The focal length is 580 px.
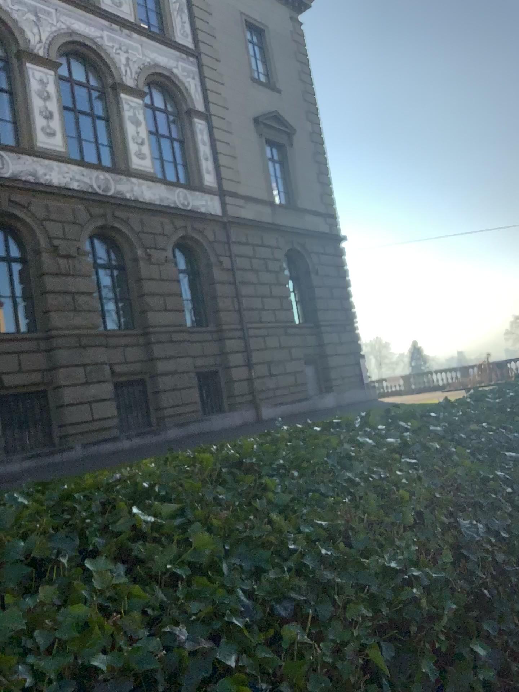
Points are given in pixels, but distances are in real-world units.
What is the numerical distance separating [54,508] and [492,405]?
251 centimetres

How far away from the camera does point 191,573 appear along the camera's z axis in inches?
48.3

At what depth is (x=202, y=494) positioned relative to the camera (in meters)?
1.48

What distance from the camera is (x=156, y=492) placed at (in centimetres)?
150

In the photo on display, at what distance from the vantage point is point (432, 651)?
1417 millimetres

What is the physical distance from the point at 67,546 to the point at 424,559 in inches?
37.1

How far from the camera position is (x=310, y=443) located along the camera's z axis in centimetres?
208

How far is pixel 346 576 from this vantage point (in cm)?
132

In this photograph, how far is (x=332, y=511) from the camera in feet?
5.11

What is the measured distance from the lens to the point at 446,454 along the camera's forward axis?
2262 mm

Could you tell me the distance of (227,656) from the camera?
0.99 meters

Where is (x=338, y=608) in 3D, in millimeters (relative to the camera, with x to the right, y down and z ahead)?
(165, 559, 1202)

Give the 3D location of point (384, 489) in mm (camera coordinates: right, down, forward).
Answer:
(392, 470, 1808)

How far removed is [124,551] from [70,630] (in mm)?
277

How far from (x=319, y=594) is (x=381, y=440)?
1068mm

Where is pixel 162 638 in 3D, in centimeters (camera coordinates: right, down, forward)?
(-16, 50, 97)
